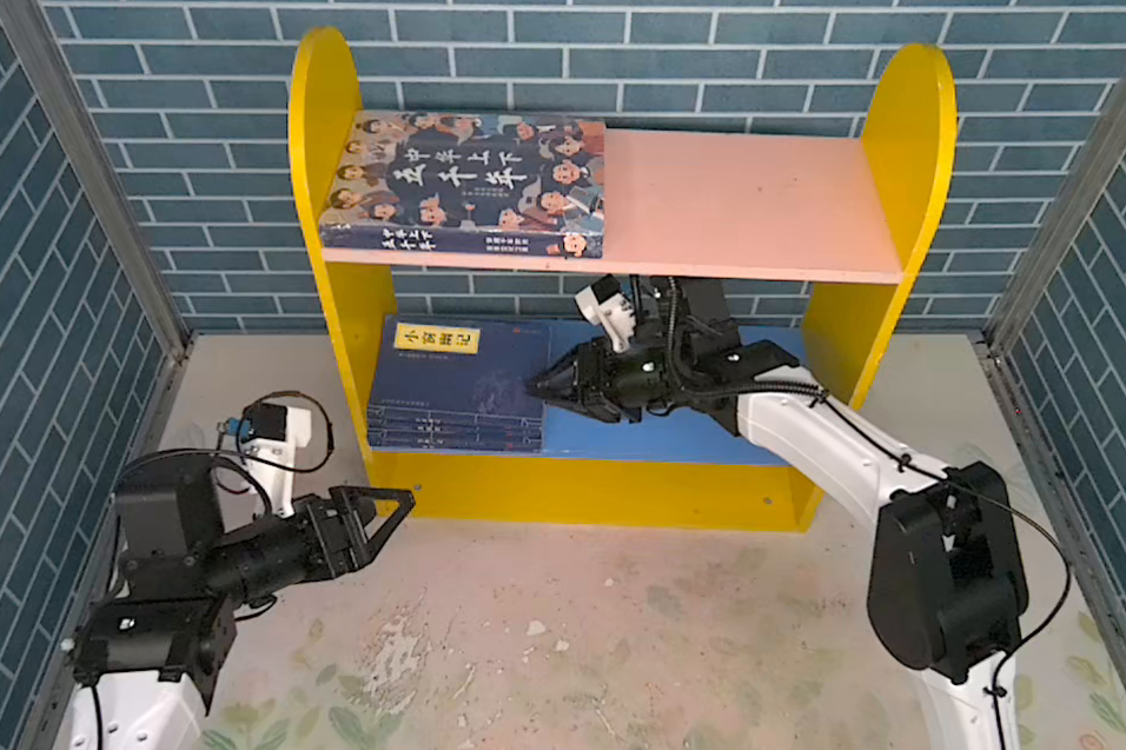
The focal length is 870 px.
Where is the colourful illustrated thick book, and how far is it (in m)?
(430, 183), 0.757 m
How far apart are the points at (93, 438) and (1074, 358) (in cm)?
124.9
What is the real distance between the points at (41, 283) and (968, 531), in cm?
96.6
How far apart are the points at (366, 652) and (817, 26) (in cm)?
83.7
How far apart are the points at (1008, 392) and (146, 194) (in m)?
1.21
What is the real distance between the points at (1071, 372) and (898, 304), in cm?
53.2
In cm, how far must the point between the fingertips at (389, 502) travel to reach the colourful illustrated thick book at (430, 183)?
28.1
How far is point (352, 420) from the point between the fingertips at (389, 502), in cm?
18.1
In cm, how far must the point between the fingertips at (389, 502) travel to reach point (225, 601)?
19.0
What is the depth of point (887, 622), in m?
0.62
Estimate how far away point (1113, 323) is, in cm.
103.9
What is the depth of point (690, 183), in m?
0.81
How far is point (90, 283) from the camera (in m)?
1.08
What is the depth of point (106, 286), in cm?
113.0
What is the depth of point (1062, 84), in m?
0.99
